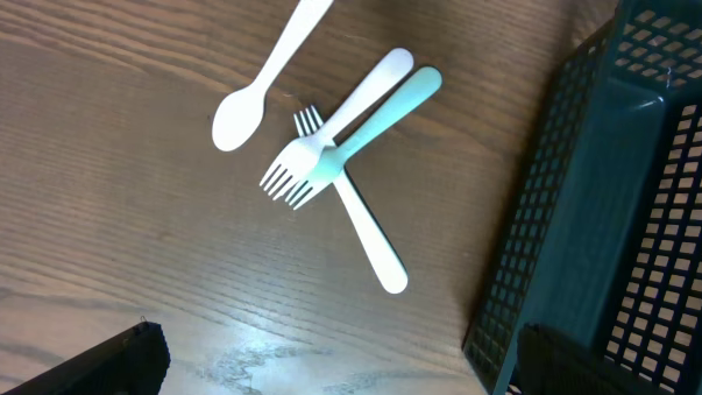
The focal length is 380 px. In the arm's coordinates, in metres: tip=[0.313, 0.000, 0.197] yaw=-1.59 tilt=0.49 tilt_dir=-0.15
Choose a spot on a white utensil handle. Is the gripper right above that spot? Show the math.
White utensil handle: at (383, 256)
Where the gripper would land: (318, 259)
Offset right in the image ≈ 0.052 m
Offset up in the image ≈ 0.003 m
Image right, in the arm's axes = (cos(yaw), sin(yaw)) = (cos(-1.59), sin(-1.59)) = (-0.019, -1.000)
Image up, in the arm's axes = (-sin(yaw), cos(yaw)) = (1.000, -0.019)
Move = offset right × image right + offset up × image up = 0.052 × (-0.019, -1.000) + 0.003 × (1.000, -0.019) = (0.002, -0.052) m
Target = tip + move = (0.313, 0.000) + (0.002, -0.052) = (0.315, -0.052) m
Length of the move = √(0.002² + (-0.052)²) = 0.052 m
Lined up (within 0.02 m)? 0.052 ≥ 0.02, so no
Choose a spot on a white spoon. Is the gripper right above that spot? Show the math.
White spoon: at (238, 117)
Where the gripper would land: (318, 259)
Offset right in the image ≈ -0.064 m
Offset up in the image ≈ 0.111 m
Image right, in the arm's axes = (cos(yaw), sin(yaw)) = (cos(-1.59), sin(-1.59)) = (-0.019, -1.000)
Image up, in the arm's axes = (-sin(yaw), cos(yaw)) = (1.000, -0.019)
Move = offset right × image right + offset up × image up = -0.064 × (-0.019, -1.000) + 0.111 × (1.000, -0.019) = (0.112, 0.062) m
Target = tip + move = (0.313, 0.000) + (0.112, 0.062) = (0.425, 0.062) m
Length of the move = √(0.112² + 0.062²) = 0.128 m
Lined up (within 0.02 m)? 0.128 ≥ 0.02, so no
